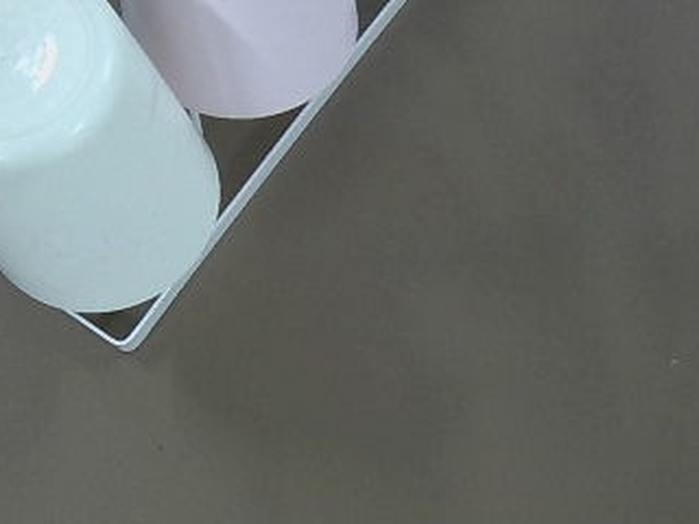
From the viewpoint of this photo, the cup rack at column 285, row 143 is 41.2 cm away.
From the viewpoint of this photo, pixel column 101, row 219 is 27.2 cm away.
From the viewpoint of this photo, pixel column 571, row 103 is 42.5 cm away.
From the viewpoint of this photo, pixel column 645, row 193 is 41.6 cm away.
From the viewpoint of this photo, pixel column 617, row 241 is 41.1 cm away.
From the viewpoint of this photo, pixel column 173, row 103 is 29.3 cm away.
